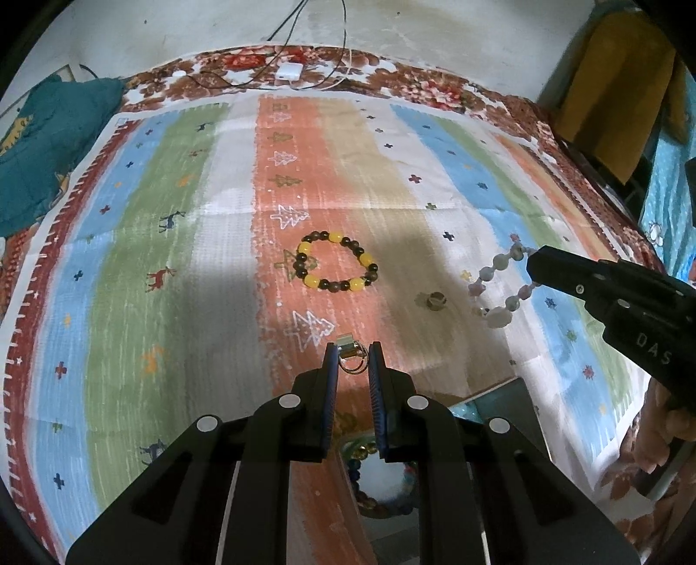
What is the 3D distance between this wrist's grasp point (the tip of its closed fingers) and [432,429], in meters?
0.07

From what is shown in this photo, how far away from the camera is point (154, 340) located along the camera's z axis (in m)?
0.18

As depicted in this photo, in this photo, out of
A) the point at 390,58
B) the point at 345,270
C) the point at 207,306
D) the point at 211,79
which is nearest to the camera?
the point at 207,306

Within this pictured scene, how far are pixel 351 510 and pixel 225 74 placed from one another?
92.8 centimetres

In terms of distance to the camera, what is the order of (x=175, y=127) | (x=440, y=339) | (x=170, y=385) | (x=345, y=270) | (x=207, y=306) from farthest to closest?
(x=175, y=127) > (x=345, y=270) > (x=440, y=339) > (x=207, y=306) > (x=170, y=385)

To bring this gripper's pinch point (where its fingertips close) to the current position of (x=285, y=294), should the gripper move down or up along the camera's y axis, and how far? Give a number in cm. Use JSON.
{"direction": "up", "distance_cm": 2.9}

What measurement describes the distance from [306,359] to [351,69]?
2.787 ft

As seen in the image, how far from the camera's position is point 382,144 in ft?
1.42

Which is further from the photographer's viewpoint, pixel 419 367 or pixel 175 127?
pixel 175 127

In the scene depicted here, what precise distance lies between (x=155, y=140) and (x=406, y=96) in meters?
0.66

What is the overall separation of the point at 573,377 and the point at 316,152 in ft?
1.61

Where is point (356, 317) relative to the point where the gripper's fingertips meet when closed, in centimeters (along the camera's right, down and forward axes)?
(0.4, -0.8, 10.8)

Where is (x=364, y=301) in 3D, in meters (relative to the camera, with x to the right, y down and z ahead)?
(0.011, 0.013, 0.249)

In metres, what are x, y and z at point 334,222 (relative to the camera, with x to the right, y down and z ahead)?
(-0.020, -0.074, 0.299)

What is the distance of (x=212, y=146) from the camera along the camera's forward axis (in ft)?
1.13

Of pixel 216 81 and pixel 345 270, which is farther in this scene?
pixel 216 81

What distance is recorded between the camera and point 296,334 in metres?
0.22

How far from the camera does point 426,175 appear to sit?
39.8 cm

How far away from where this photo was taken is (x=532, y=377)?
0.23 metres

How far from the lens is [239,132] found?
37.8 centimetres

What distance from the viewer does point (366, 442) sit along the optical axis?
0.18 m

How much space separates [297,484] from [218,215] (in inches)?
10.91

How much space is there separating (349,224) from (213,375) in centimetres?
21.3

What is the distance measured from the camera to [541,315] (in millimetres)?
286

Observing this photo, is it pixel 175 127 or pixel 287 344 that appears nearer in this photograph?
pixel 287 344

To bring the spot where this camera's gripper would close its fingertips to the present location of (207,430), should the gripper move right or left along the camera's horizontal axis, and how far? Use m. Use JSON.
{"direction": "left", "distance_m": 0.039}

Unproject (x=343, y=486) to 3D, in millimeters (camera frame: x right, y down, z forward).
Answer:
(-7, 144, 154)
